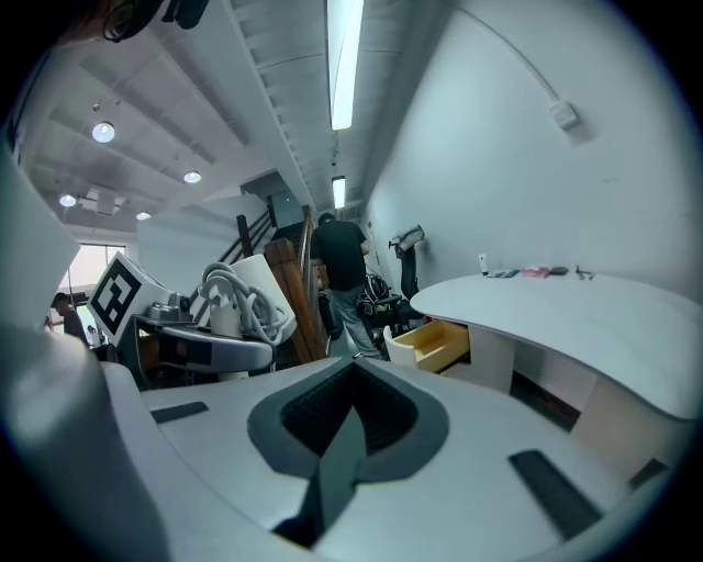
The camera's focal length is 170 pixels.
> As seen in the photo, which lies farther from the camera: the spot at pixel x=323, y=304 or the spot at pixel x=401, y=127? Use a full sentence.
Of the spot at pixel x=323, y=304 and the spot at pixel x=401, y=127, the more remote from the camera is the spot at pixel x=323, y=304.
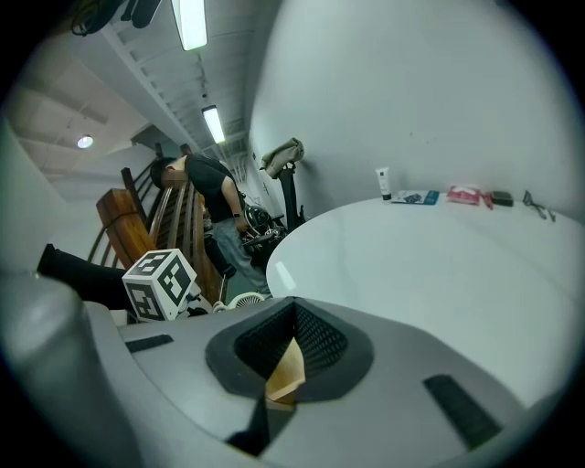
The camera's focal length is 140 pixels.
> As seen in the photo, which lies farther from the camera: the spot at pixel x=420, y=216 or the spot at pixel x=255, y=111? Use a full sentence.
Of the spot at pixel x=420, y=216 and the spot at pixel x=255, y=111, the more remote from the camera is the spot at pixel x=255, y=111.
